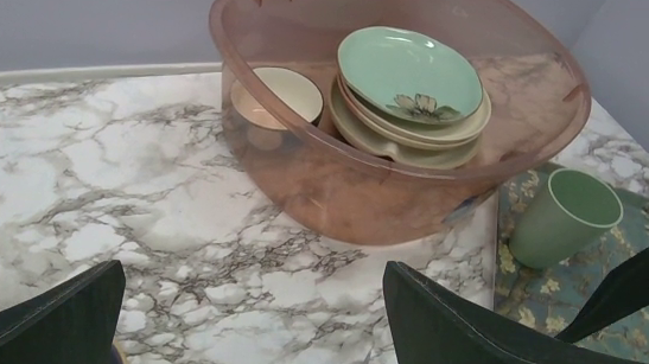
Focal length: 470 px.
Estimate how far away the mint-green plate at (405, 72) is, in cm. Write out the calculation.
Real span ≈ 19.4 cm
Opposite edges: (338, 52), (481, 99)
Span in the image = √((481 − 338)² + (99 − 52)²) = 151 px
Distance from the camera = focal length × real span ÷ span in the image = 470 × 19.4 ÷ 151 = 60.4 cm
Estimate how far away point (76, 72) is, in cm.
61.1
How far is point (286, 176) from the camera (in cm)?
47.0
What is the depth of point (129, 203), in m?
0.50
